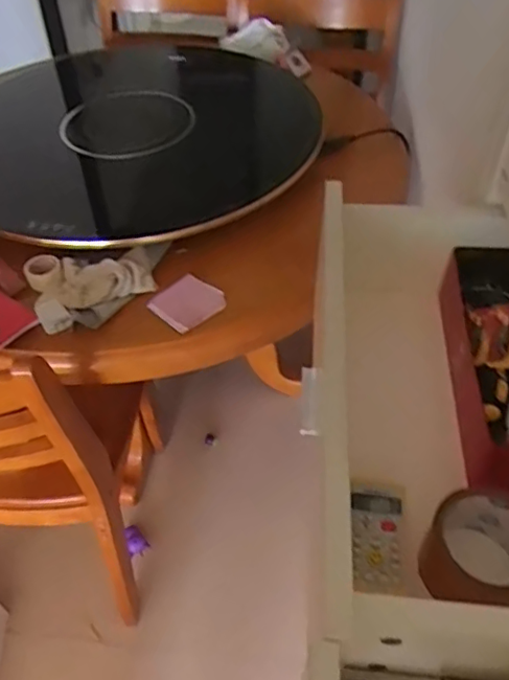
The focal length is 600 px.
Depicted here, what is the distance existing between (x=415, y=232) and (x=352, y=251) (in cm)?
7.4

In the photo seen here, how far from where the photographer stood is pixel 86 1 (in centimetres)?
251.5

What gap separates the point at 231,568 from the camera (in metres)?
1.612

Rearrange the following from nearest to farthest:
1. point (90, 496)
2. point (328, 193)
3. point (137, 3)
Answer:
point (328, 193) < point (90, 496) < point (137, 3)

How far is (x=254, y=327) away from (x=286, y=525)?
35.10 inches

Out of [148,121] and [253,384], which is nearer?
[148,121]

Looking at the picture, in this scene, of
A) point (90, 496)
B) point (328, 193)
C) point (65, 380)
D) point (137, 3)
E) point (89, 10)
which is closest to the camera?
point (328, 193)

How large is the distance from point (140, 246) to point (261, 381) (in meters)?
0.652

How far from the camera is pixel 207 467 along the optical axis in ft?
5.162

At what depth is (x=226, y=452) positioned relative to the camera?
1573 millimetres

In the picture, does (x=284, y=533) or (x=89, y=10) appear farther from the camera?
(x=89, y=10)

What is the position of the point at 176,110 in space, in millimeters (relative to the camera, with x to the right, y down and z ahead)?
(-144, -417, 1102)

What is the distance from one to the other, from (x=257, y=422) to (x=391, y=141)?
740 mm

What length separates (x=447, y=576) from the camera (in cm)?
50.5

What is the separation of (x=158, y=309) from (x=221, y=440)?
726mm

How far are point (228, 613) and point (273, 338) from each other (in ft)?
3.229

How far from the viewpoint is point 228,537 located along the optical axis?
161.7 centimetres

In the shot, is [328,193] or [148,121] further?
[148,121]

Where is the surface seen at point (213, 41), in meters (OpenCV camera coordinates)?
(-0.102, -0.730, 1.498)

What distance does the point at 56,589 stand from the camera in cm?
124.8

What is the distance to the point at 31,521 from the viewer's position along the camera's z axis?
107.8 centimetres

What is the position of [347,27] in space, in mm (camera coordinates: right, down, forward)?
(221, -748, 1493)

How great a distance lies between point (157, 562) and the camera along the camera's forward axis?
5.183 ft
